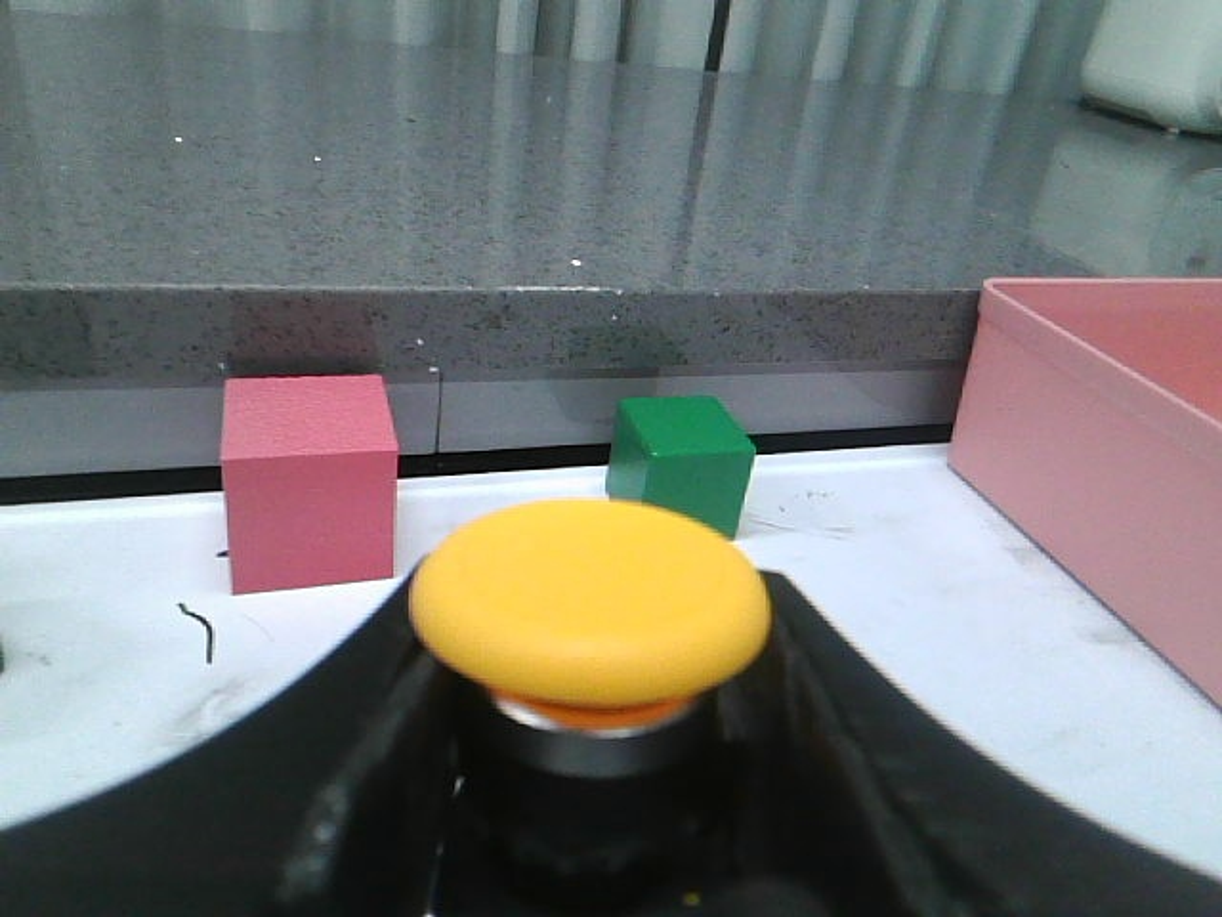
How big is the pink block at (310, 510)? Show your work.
True size ≈ 8.2 cm
Opposite edges: (307, 377), (313, 585)
Size in the image = √((313 - 307)² + (585 - 377)²) = 208 px
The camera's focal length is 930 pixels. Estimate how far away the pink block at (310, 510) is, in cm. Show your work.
Depth = focal length × true size / size in the image = 930 × 8.2 / 208 = 36.7 cm
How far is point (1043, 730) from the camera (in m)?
0.341
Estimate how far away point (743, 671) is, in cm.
9.9
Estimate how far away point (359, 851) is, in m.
0.070
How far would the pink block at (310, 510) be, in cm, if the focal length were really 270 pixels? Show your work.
Depth = focal length × true size / size in the image = 270 × 8.2 / 208 = 10.6 cm
